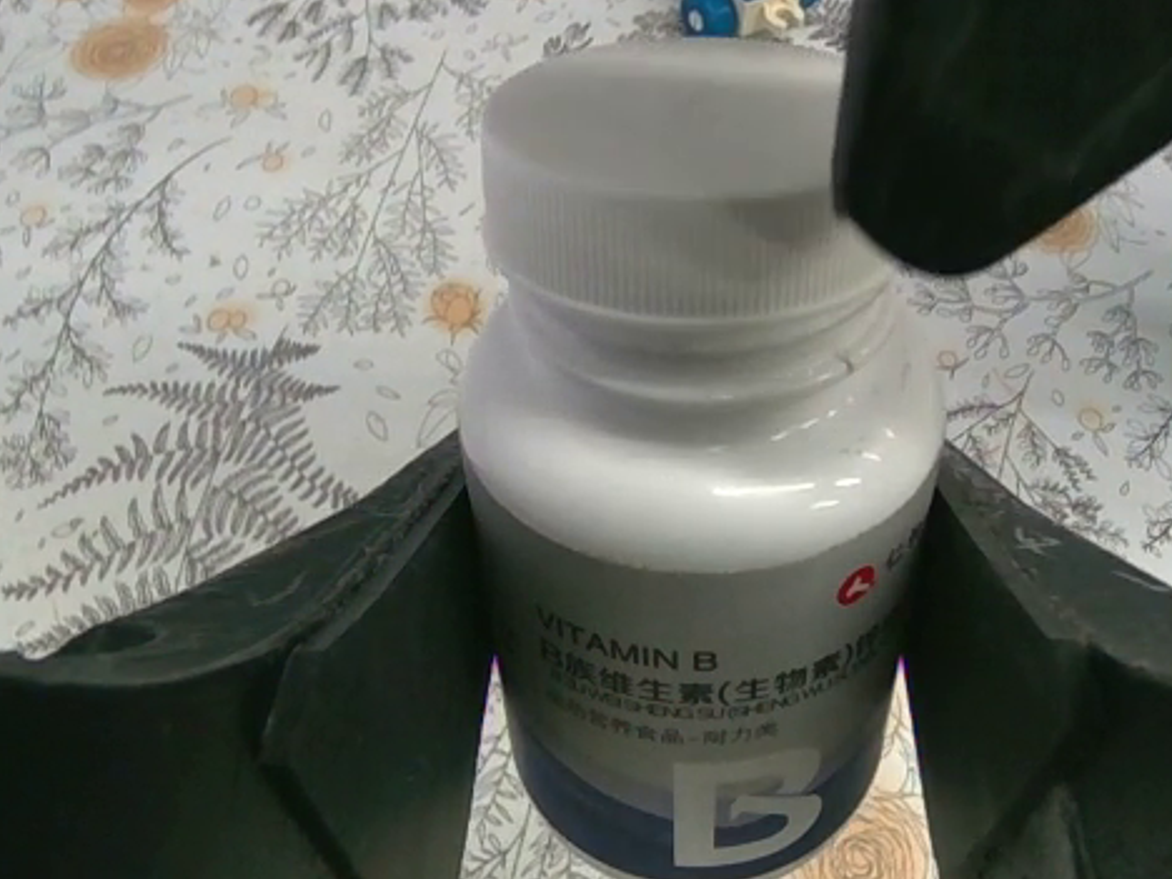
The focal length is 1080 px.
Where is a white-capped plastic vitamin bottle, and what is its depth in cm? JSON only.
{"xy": [697, 399], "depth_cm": 9.1}
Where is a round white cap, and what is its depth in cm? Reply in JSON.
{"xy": [652, 141], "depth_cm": 9.0}
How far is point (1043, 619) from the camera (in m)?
0.08
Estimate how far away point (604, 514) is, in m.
0.09
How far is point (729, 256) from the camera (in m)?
0.08
